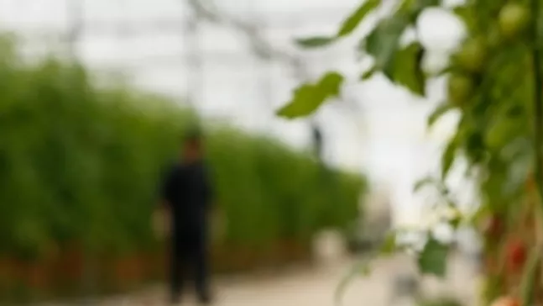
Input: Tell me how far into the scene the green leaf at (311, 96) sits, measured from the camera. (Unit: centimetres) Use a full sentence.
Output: From where the picture was taken, the green leaf at (311, 96) is about 172.5cm away.
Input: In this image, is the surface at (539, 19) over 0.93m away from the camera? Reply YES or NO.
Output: YES
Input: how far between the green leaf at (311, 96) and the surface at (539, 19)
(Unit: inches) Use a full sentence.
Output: In the real scene, the green leaf at (311, 96) and the surface at (539, 19) are separated by 10.0in, point to point.
